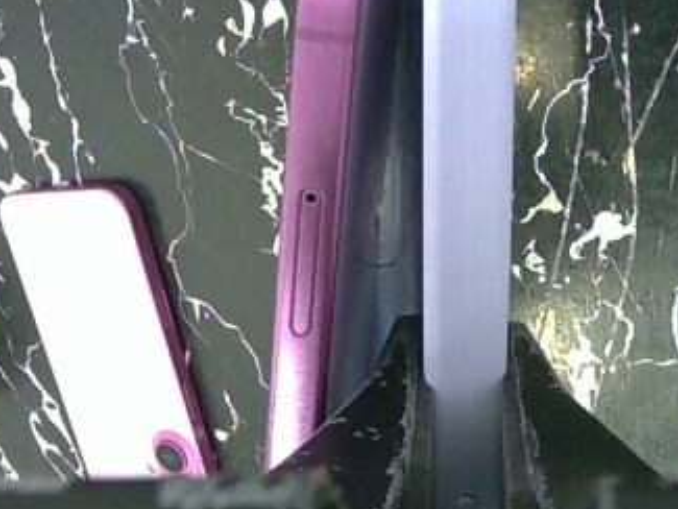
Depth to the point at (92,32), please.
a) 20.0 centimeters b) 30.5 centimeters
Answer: b
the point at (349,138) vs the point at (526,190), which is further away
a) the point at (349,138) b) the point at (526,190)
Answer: b
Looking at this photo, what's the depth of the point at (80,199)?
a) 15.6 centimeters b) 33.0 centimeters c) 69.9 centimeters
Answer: b
